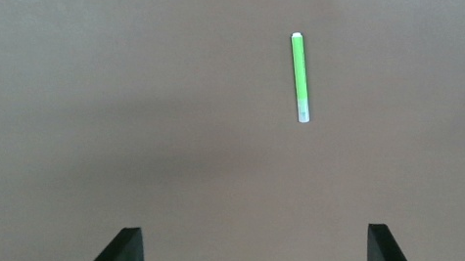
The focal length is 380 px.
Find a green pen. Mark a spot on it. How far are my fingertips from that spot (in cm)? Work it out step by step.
Where the fingertips would meet: at (257, 232), depth: about 16.4 cm
Green pen: at (296, 38), depth: about 55.1 cm
Forward = object depth - fingertip depth = 55.1 - 16.4 = 38.7 cm
Right of the fingertips: about 3.2 cm
Down from the fingertips: about -13.6 cm
Straight-line distance = sqrt(forward^2 + right^2 + down^2) = sqrt(38.7^2 + 3.2^2 + (-13.6)^2) = 41.1 cm
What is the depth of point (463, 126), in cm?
57.6
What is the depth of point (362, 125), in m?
0.576
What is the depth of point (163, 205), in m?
0.598
